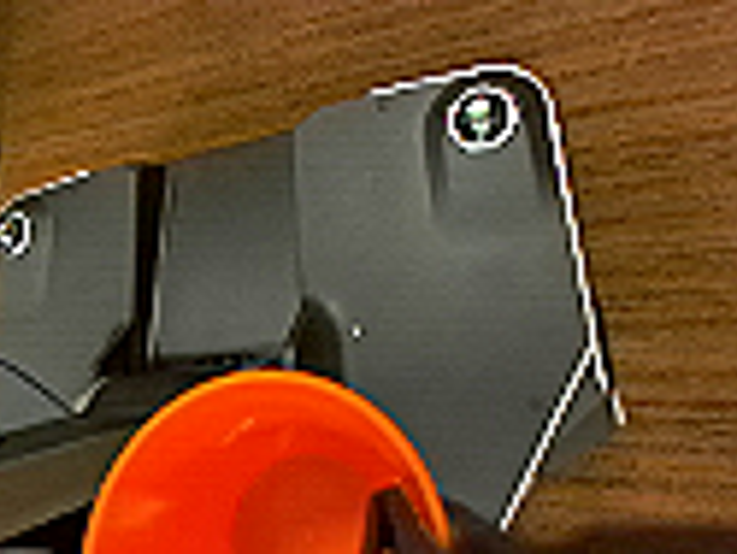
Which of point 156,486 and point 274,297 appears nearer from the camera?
point 156,486

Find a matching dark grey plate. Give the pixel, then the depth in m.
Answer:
(427,279), 0.438 m

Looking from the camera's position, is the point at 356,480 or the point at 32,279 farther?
the point at 32,279

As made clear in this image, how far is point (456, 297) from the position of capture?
0.428 meters

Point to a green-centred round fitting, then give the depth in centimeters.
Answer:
(480, 120), 44.3 centimeters

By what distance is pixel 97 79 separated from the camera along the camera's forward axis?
74.5 centimetres

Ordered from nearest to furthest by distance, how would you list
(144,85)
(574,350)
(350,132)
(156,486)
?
(156,486) < (574,350) < (350,132) < (144,85)

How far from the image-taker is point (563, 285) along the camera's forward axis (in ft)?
1.328

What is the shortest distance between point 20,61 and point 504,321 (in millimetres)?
896

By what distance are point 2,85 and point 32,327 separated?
516 millimetres

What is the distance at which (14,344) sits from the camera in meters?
0.590

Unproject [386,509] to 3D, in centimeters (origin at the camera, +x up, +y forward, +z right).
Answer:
(-4.8, 11.1, 0.4)

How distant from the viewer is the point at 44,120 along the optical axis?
76.8 centimetres

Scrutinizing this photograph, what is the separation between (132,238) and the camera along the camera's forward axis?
55.7cm

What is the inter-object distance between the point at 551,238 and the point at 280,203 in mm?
269

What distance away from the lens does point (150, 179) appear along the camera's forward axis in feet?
1.925

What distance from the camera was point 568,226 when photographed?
0.414m

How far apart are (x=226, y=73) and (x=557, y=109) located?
1.303 feet

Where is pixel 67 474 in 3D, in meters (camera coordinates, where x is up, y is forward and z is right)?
(-0.091, 0.234, -0.138)
